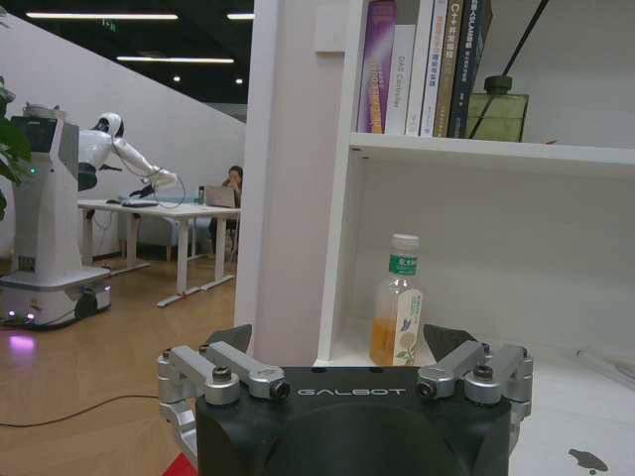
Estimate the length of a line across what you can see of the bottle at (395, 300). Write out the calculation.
Physical size ≈ 6.9 cm
Edge pixels: (377, 298), (423, 303)
Size in pixels = √((423 - 377)² + (303 - 298)²) = 46 px
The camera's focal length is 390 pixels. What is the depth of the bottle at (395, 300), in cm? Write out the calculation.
Depth = focal length · physical size / size in pixels = 390 · 6.9 / 46 = 58.5 cm
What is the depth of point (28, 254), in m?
2.356
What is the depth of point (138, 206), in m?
3.184
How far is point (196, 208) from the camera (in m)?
3.607
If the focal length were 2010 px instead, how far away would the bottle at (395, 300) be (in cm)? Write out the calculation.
Depth = focal length · physical size / size in pixels = 2010 · 6.9 / 46 = 301.5 cm
